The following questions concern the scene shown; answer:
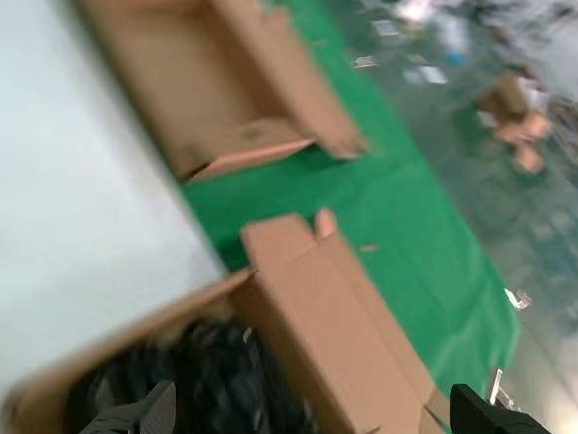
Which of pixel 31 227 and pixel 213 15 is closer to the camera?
pixel 31 227

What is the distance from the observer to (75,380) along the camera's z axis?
9.37 inches

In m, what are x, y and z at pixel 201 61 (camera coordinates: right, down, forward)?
(-0.117, -0.207, 0.520)

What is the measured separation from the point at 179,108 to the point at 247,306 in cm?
25.1

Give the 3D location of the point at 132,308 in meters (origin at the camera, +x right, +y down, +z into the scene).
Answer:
(-0.125, 0.073, 0.305)

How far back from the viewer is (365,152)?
2.202ft

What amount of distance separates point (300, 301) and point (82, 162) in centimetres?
23.1

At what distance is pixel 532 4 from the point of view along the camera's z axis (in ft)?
16.177

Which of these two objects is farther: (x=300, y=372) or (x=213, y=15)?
(x=213, y=15)

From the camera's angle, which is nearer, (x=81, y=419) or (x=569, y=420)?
(x=81, y=419)

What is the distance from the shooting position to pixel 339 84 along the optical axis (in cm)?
74.2

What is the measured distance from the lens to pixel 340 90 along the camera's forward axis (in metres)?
0.733

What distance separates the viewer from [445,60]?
3965mm

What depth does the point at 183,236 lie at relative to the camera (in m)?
0.371

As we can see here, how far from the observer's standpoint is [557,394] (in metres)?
2.375

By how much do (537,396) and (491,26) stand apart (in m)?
4.894

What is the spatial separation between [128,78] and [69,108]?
0.068 metres

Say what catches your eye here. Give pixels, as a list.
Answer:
- cords (200,384)
